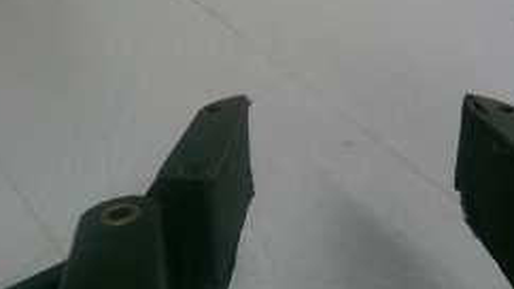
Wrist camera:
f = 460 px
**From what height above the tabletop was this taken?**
Roughly 5.1in

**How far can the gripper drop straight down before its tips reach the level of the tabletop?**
Roughly 1.4in

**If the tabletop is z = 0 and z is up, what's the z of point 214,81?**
Roughly 0.0in

